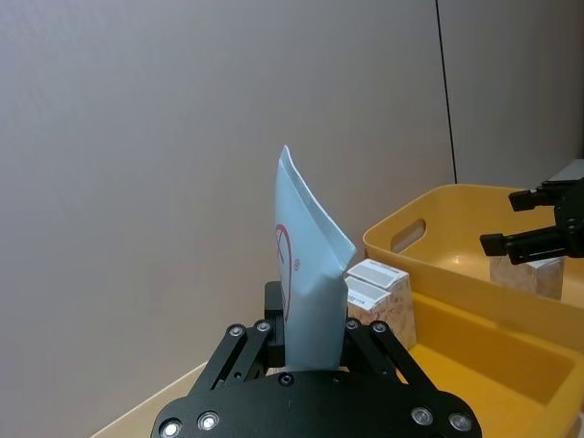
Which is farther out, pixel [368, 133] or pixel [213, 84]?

pixel [368, 133]

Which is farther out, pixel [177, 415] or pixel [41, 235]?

pixel [41, 235]

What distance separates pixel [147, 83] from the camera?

31.5 centimetres

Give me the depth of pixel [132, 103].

31.1 centimetres

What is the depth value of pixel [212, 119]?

35.3 centimetres

